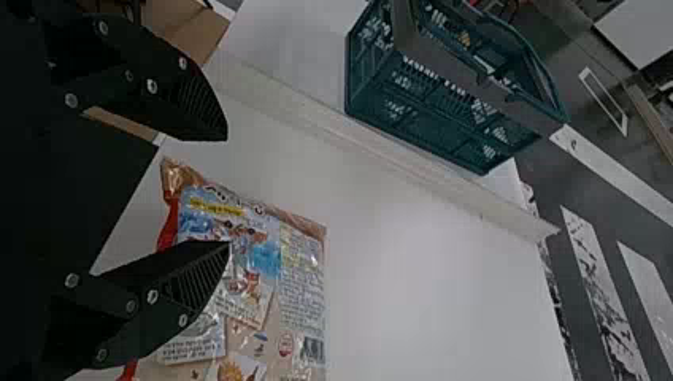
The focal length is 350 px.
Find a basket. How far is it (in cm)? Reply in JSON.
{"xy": [440, 75], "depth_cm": 43.0}
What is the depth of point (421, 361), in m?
0.366
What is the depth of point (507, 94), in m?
0.452
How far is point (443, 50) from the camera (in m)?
0.401
